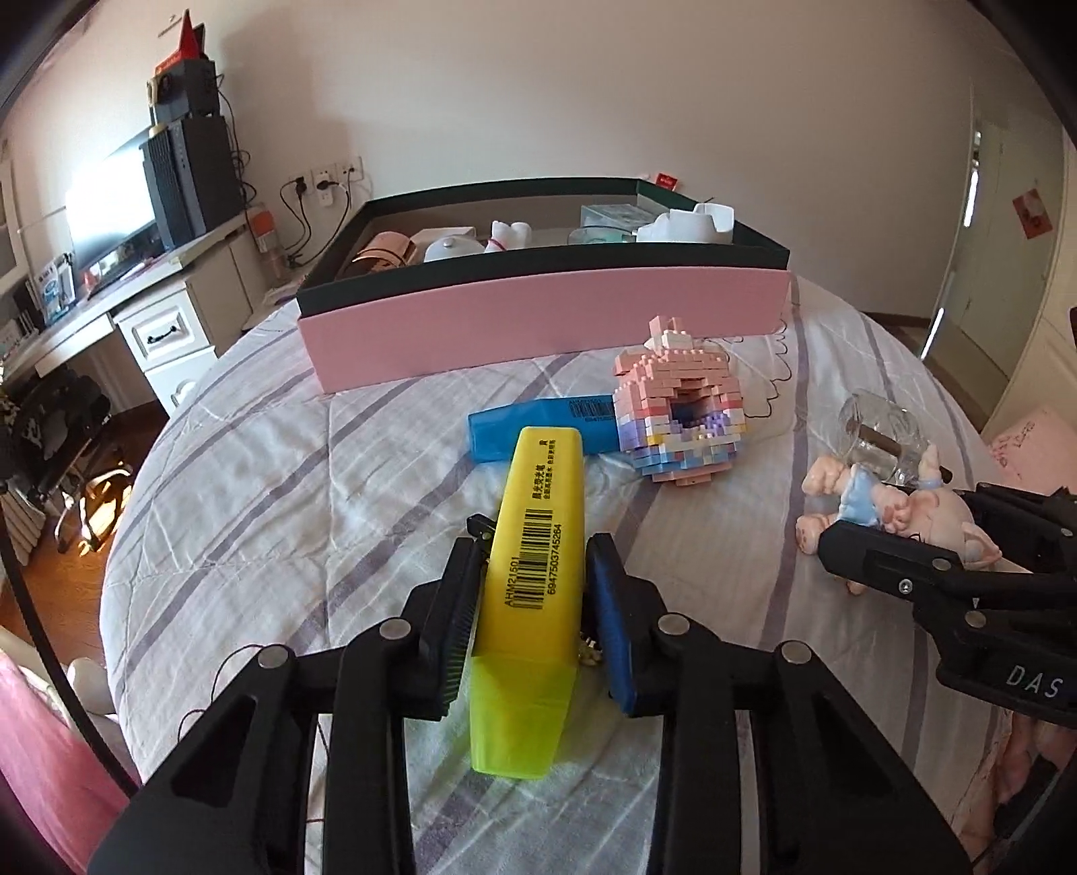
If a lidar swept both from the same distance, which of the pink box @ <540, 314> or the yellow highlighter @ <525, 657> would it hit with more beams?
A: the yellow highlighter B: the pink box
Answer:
B: the pink box
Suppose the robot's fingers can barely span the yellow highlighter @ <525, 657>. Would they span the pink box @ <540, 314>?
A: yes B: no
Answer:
B: no
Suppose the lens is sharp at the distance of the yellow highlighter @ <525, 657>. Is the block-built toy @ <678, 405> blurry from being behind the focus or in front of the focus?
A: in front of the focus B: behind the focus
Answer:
B: behind the focus
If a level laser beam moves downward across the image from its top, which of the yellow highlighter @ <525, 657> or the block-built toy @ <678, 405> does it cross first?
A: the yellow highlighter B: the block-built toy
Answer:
B: the block-built toy
